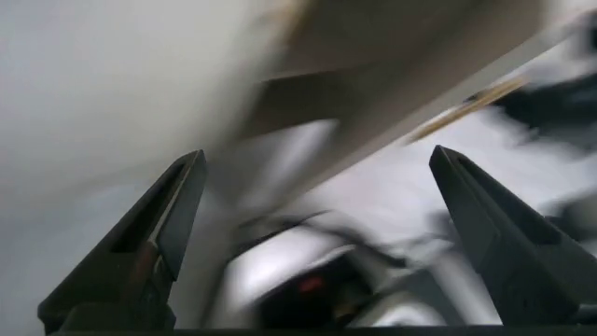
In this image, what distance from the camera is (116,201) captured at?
0.688 meters

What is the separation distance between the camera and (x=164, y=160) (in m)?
0.610
